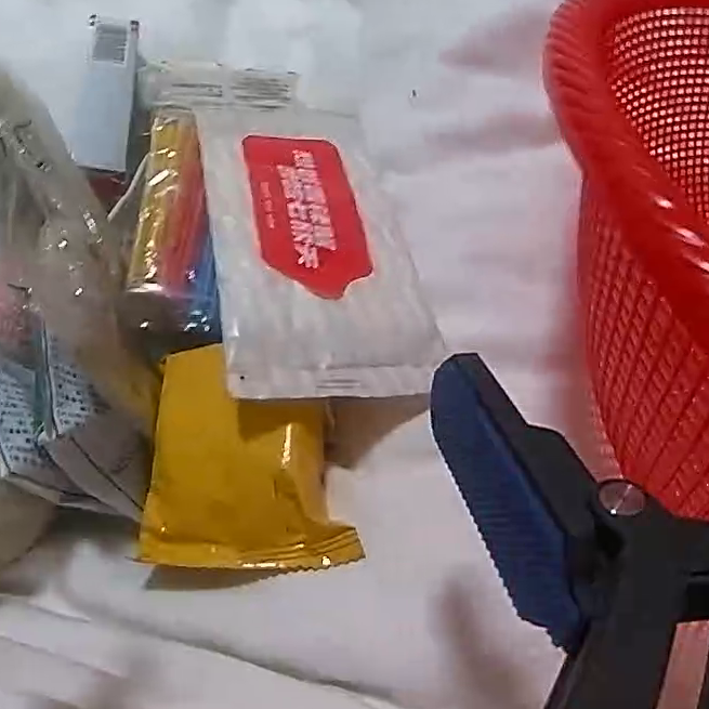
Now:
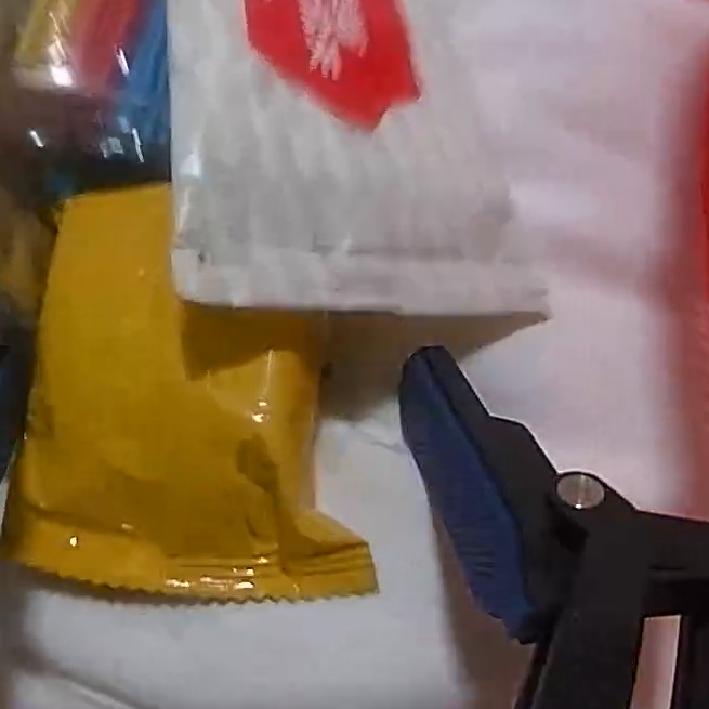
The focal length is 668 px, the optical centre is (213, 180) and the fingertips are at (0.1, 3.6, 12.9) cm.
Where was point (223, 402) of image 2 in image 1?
[263, 454]
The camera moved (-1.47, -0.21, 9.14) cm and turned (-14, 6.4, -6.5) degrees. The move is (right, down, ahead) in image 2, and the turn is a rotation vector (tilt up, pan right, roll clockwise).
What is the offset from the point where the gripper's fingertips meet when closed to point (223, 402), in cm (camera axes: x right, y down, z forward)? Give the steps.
Same point in image 1: (263, 454)
Lens distortion: too large to triangulate
Depth by eye ≈ 9.8 cm
Right of the camera = (x - centre x) * depth / focal length = (223 - 213) * 9.8 / 668 = 0.1 cm
Down from the camera = (y - centre y) * depth / focal length = (402 - 180) * 9.8 / 668 = 3.3 cm
From the fingertips = (right, down, depth) - fingertips = (0.1, 3.3, 9.8) - (0.1, 3.6, 12.9) = (0.0, -0.3, -3.1) cm
Would closing now pinch that exact spot? maybe
